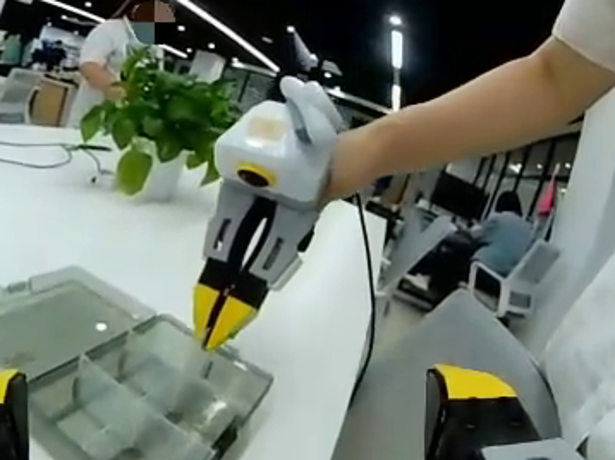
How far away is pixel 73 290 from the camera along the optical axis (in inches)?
11.52

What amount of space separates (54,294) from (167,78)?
0.531 metres

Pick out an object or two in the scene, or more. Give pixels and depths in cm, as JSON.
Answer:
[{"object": "green plant", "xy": [155, 122], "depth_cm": 62.1}]

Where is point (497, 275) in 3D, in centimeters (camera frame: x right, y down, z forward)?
(126.6, 29.8, 214.0)

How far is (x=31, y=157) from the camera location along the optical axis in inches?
25.41

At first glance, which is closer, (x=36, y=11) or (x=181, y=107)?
(x=181, y=107)

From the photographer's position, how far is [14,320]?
8.42 inches

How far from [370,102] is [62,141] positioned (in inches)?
196.56

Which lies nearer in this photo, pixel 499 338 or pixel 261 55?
pixel 499 338

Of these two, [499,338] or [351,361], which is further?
[351,361]

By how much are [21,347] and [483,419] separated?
280mm

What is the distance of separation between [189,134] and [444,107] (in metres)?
0.516

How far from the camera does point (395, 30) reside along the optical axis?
3.929 meters

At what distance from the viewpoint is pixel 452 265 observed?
2.684 metres

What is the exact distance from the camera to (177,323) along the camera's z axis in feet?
0.969

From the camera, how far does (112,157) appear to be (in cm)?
91.3

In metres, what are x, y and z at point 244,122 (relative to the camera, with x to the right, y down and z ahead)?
(-0.039, -0.070, 0.225)

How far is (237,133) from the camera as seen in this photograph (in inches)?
8.68
